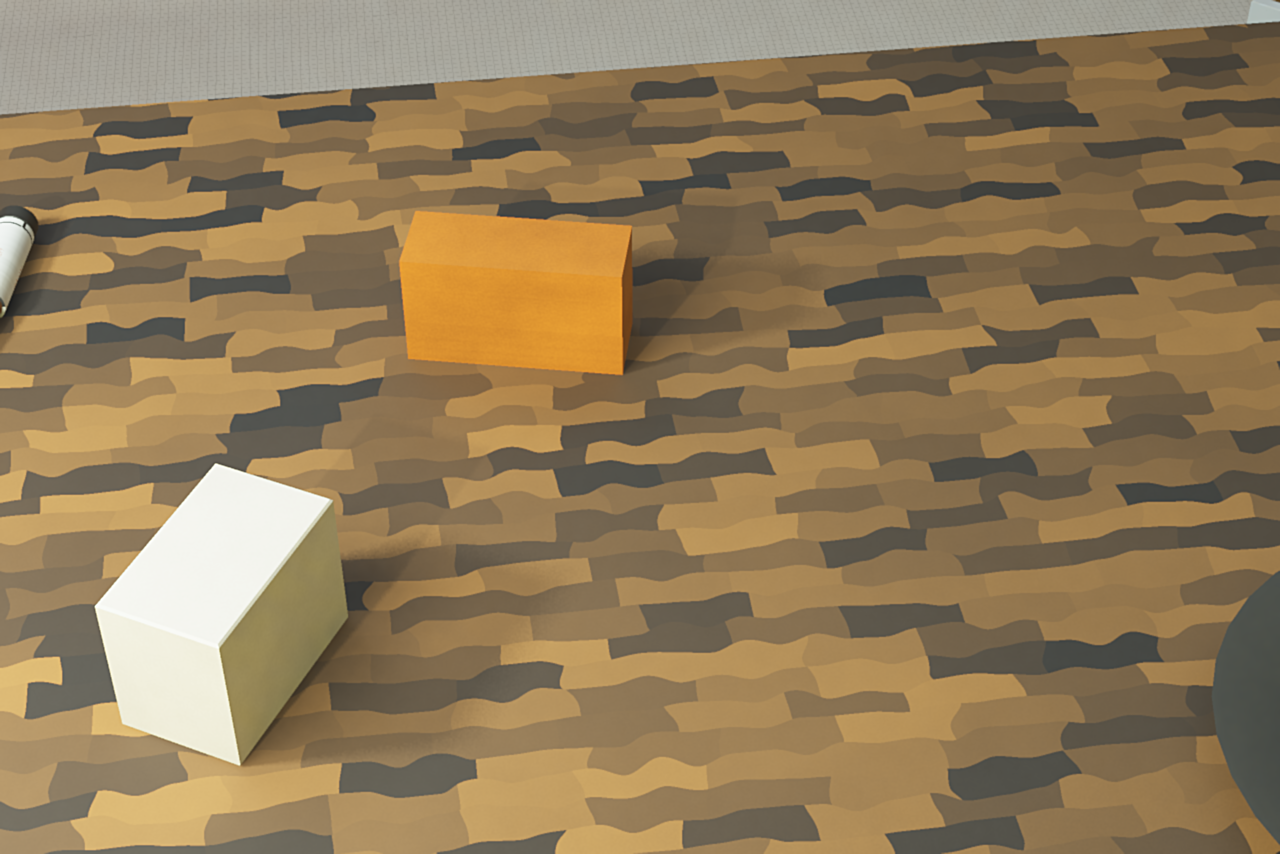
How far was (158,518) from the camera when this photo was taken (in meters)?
0.786

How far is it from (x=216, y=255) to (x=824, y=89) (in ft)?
0.897

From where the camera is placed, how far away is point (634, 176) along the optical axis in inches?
36.85

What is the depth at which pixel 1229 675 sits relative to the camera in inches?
28.03

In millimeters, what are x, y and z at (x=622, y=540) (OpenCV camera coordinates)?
(-6, 39, 777)

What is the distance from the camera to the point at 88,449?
0.812 metres

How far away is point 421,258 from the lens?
2.690 ft

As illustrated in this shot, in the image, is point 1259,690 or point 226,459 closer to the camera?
point 1259,690

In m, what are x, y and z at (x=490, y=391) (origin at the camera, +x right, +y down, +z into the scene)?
(-0.055, -0.013, 0.835)

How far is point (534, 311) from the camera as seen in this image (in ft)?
2.712

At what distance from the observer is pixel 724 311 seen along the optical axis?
0.870m

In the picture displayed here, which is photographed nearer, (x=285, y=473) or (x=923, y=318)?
(x=285, y=473)

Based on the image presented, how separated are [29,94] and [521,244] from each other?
150.4 centimetres

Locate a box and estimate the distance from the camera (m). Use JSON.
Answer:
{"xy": [224, 613], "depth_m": 0.677}

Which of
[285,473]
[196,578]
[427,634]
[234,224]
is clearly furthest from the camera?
[234,224]

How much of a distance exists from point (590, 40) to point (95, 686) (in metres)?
1.619

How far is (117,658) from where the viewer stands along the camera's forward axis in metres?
0.693

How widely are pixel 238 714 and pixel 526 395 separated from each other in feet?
0.626
